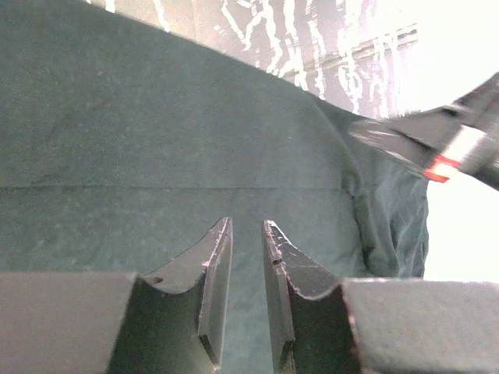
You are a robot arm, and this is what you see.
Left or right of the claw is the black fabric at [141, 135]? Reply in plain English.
Looks like left.
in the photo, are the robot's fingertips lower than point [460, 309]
No.
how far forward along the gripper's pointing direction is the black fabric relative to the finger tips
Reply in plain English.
9.8 centimeters in the pointing direction.
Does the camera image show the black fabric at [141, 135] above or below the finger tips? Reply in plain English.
In the camera image, the black fabric at [141, 135] is above the finger tips.
